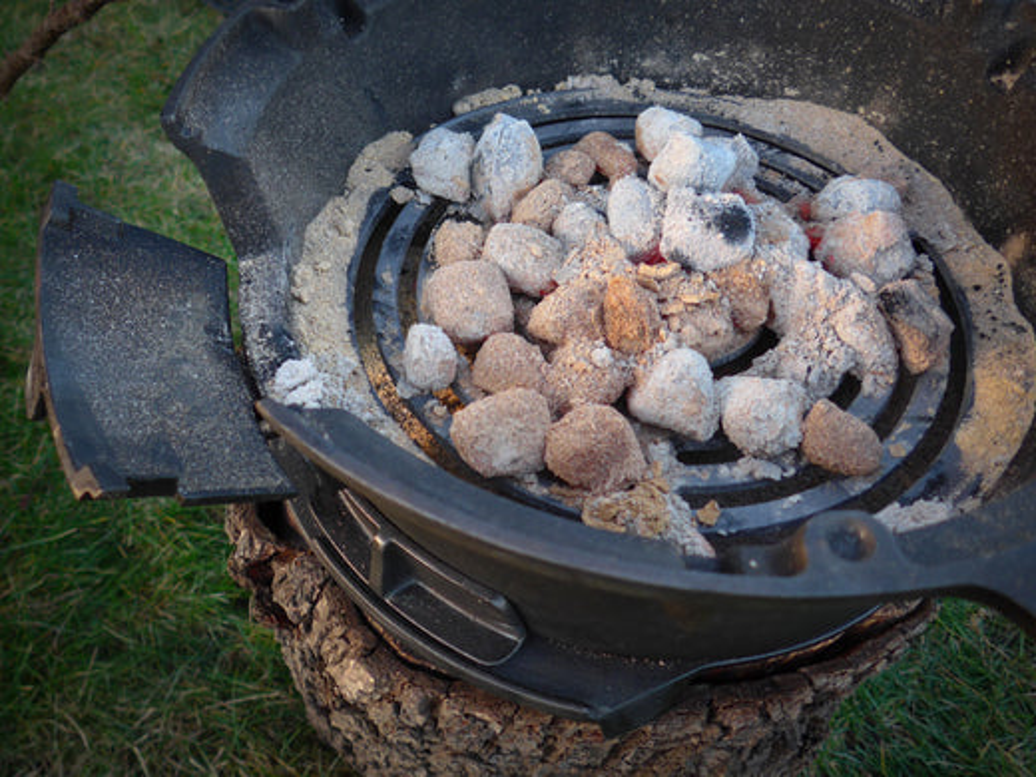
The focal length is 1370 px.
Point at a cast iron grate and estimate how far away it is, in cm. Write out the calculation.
Position in the image: (714, 477)
Edges: (361, 250), (953, 447)
Apparent size = √((953 - 361)² + (447 - 250)²) = 624 px
Physical size ≈ 27.0 cm
Depth = focal length × physical size / apparent size = 1370 × 27.0 / 624 = 59.3 cm
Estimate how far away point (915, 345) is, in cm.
59.2
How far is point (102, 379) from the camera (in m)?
0.54
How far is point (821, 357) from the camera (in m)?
0.59
